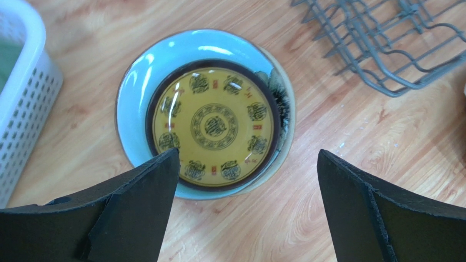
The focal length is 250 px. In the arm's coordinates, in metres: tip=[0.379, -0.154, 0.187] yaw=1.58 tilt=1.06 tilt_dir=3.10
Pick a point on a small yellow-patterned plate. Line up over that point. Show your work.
Small yellow-patterned plate: pixel (212, 118)
Where the gripper would land: (239, 165)
Error right in the picture: about -0.033 m
Error up in the picture: about 0.054 m
Picture right, in the arm's axes = (cos(yaw), sin(yaw)) = (cos(1.58), sin(1.58)) = (-0.009, 1.000)
Picture up, in the arm's axes = (-sin(yaw), cos(yaw)) = (-1.000, -0.009)
Move = error right * picture right + error up * picture up = -0.033 * (-0.009, 1.000) + 0.054 * (-1.000, -0.009) = (-0.054, -0.033) m
Target = tip + move = (0.379, -0.154) + (-0.054, -0.033) = (0.325, -0.187) m
Length of the move = sqrt((-0.054)^2 + (-0.033)^2) = 0.063 m
Already lined up (within 0.02 m)? 0.063 >= 0.02, so no
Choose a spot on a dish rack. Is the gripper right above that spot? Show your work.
Dish rack: pixel (395, 29)
Where the gripper would land: (239, 165)
Error right in the picture: about 0.229 m
Error up in the picture: about 0.201 m
Picture right, in the arm's axes = (cos(yaw), sin(yaw)) = (cos(1.58), sin(1.58)) = (-0.009, 1.000)
Picture up, in the arm's axes = (-sin(yaw), cos(yaw)) = (-1.000, -0.009)
Move = error right * picture right + error up * picture up = 0.229 * (-0.009, 1.000) + 0.201 * (-1.000, -0.009) = (-0.203, 0.227) m
Target = tip + move = (0.379, -0.154) + (-0.203, 0.227) = (0.176, 0.073) m
Length of the move = sqrt((-0.203)^2 + 0.227^2) = 0.305 m
Lined up (within 0.02 m)? 0.305 >= 0.02, so no
